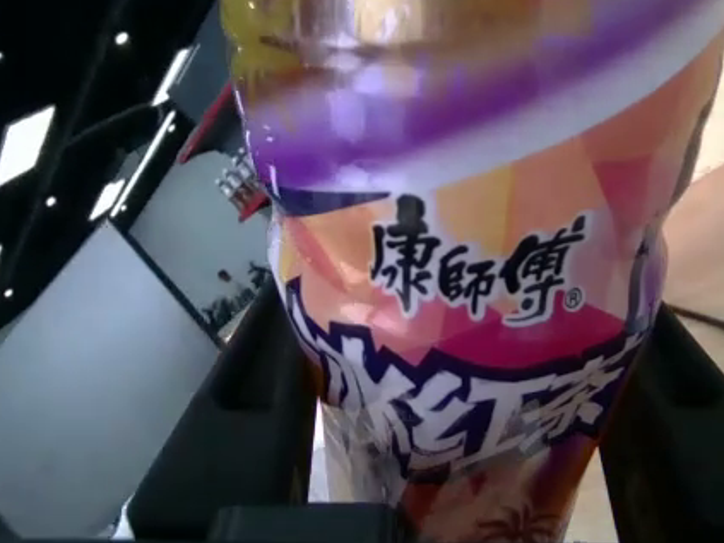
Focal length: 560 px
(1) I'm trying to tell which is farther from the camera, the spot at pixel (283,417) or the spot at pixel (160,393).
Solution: The spot at pixel (160,393) sits farther back.
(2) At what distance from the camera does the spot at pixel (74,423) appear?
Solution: About 86.7 cm from the camera.
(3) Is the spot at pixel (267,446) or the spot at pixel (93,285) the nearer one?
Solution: The spot at pixel (267,446) is closest.
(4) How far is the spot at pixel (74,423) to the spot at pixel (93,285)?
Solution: I'd say 26.5 cm.
